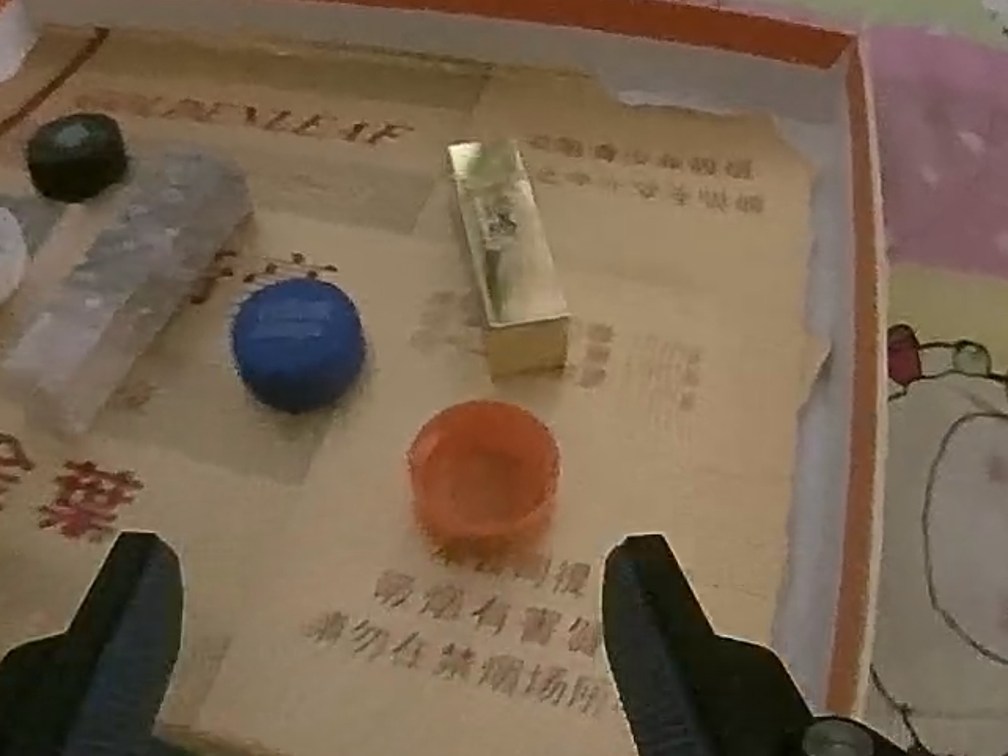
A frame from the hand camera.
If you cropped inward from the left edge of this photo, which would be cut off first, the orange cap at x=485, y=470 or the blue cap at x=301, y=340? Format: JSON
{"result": "the blue cap"}
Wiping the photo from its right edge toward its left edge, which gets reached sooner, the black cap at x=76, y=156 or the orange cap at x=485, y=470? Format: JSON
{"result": "the orange cap"}
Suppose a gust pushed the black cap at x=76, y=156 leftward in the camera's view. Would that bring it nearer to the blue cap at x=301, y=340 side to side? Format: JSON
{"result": "no"}
